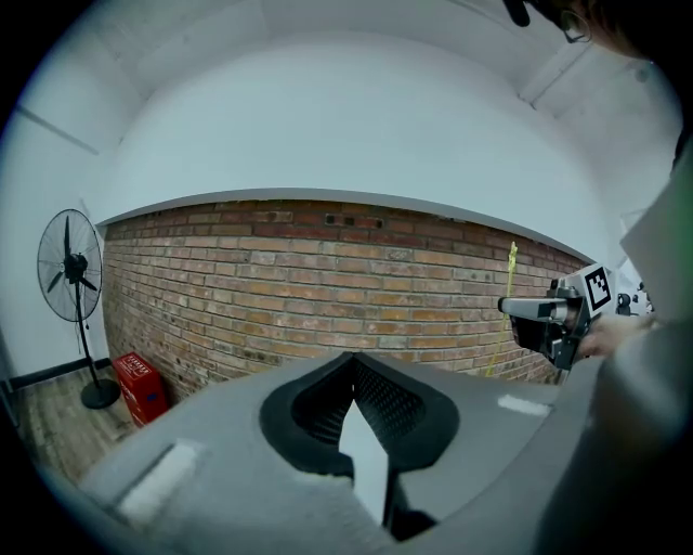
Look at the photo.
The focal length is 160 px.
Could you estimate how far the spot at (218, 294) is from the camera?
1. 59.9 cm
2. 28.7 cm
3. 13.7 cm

1

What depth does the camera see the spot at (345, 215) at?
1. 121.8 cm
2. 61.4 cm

2

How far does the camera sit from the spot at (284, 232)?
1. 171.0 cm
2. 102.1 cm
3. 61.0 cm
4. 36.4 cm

3

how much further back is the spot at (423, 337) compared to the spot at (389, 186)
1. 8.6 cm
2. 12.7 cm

2

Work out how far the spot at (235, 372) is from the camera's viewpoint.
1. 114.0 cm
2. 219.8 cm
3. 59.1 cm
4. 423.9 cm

3

